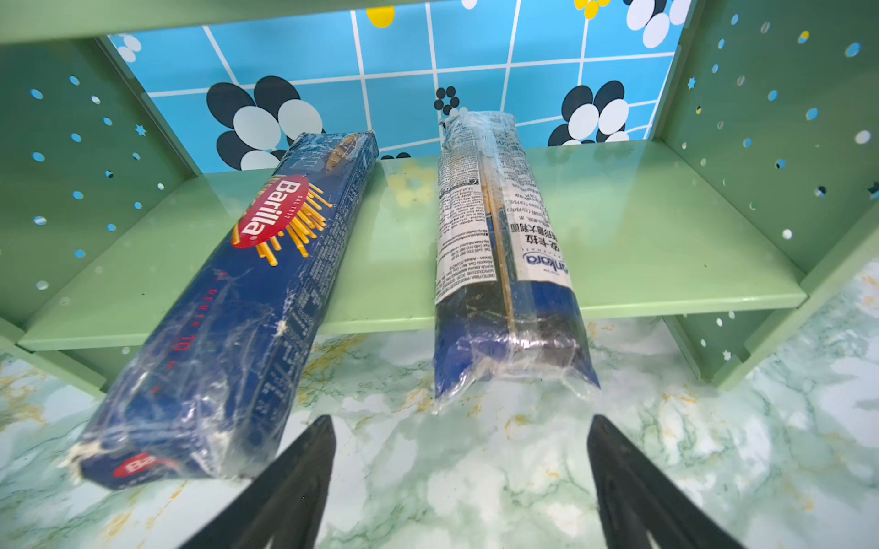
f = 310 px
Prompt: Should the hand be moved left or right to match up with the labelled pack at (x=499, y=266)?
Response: Right, as far as I can tell.

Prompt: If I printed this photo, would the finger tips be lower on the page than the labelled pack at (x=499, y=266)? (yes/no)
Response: Yes.

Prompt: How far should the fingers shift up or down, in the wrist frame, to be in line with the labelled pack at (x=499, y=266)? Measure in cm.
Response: Jog 1.1 centimeters up.

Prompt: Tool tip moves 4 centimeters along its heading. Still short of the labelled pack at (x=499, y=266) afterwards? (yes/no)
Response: Yes.

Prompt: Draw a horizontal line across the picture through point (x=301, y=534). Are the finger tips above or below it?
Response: In the picture, the finger tips are above point (x=301, y=534).

